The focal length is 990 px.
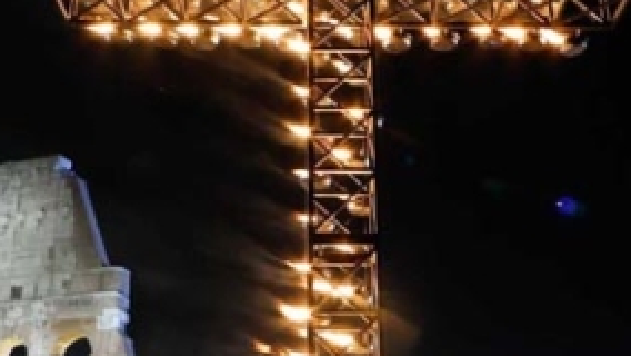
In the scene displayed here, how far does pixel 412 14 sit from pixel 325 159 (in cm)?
312

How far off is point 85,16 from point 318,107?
13.7ft

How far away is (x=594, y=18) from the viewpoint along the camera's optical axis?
16420 millimetres

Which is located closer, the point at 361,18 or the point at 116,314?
the point at 361,18

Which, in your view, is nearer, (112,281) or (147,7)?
(147,7)

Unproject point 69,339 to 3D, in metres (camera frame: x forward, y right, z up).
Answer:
(31.43, -7.87, -5.16)

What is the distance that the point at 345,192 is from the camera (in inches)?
620

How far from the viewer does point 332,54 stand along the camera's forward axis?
1558 centimetres

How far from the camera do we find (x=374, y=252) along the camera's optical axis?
48.0ft

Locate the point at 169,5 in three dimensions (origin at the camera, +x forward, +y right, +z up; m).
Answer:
(16.39, -2.42, 2.86)

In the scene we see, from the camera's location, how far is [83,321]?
3121cm

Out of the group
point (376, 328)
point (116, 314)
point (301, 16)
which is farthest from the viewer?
point (116, 314)

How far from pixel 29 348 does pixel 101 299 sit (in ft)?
9.83

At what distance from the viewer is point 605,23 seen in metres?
16.4

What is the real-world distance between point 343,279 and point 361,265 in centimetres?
42

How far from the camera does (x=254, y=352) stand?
35505 millimetres

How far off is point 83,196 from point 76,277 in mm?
2672

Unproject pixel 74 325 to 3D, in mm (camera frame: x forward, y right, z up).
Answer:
(31290, -7695, -4711)

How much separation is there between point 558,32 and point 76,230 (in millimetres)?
20072

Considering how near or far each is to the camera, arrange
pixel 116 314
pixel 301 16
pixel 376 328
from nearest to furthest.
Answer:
pixel 376 328
pixel 301 16
pixel 116 314

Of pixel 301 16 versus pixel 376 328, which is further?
pixel 301 16

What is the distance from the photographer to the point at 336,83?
1557 centimetres

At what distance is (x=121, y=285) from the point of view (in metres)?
31.2
